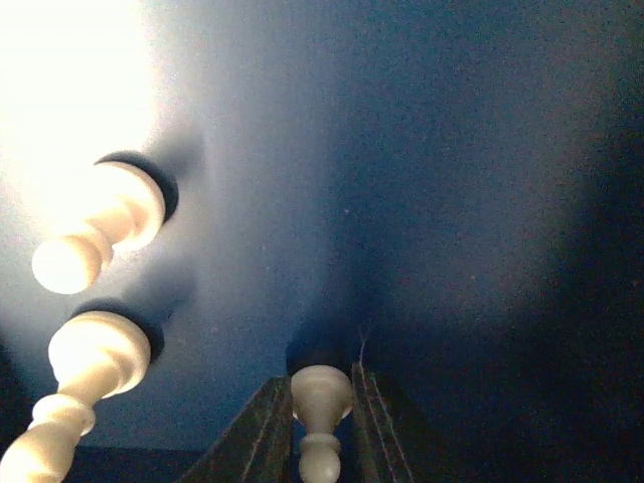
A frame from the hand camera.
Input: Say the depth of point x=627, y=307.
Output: About 9.0 cm.
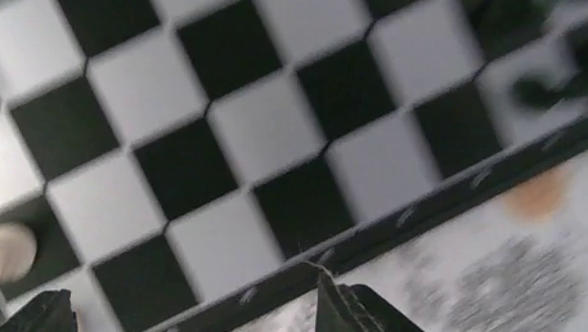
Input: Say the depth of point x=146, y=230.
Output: About 19.3 cm.
